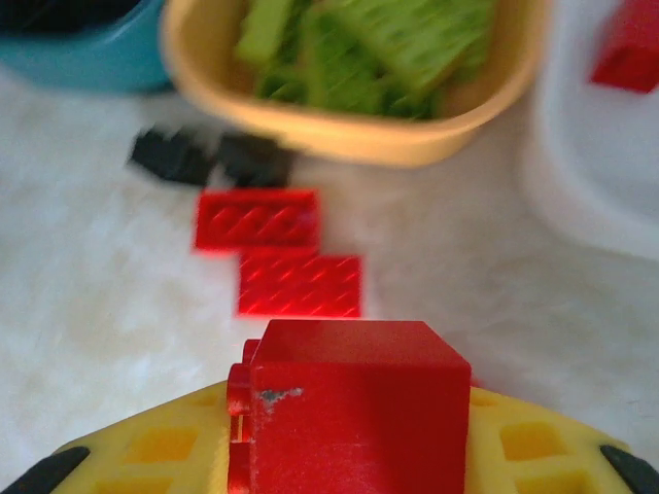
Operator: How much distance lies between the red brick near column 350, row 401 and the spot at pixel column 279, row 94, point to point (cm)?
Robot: 18.5 cm
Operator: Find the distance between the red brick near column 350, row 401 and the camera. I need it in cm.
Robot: 6.5 cm
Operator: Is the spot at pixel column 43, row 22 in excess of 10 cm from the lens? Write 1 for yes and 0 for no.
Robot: 1
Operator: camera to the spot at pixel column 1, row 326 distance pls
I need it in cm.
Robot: 23.9 cm
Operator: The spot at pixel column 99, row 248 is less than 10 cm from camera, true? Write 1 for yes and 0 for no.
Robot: 0
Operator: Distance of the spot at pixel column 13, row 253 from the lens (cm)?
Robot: 24.6 cm
